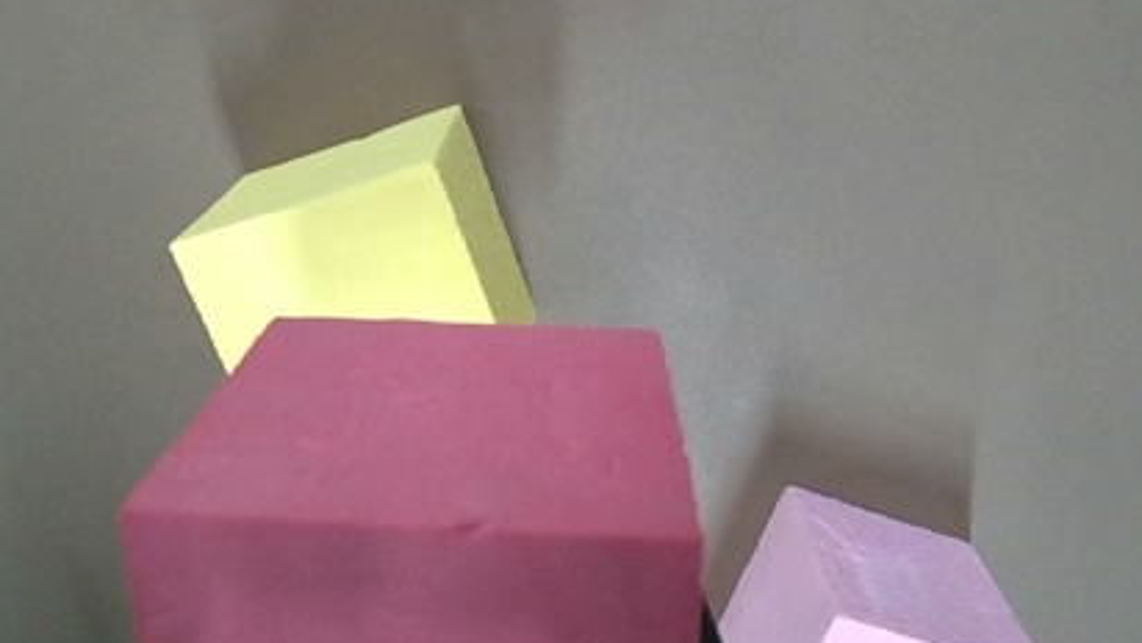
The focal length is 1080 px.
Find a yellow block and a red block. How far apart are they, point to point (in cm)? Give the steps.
Yellow block: at (372, 228), depth ~ 22.9 cm
Red block: at (414, 552), depth ~ 11.0 cm
Difference across the image ~ 4.1 cm
Depth difference = 22.9 - 11.0 = 11.9 cm
Total distance = sqrt(difference across the image**2 + depth difference**2) = sqrt(4.1**2 + 11.9**2) = 12.6 cm
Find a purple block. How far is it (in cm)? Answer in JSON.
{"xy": [871, 608], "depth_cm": 26.6}
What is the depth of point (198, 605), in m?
0.114
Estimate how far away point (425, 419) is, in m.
0.133
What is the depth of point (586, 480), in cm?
11.8
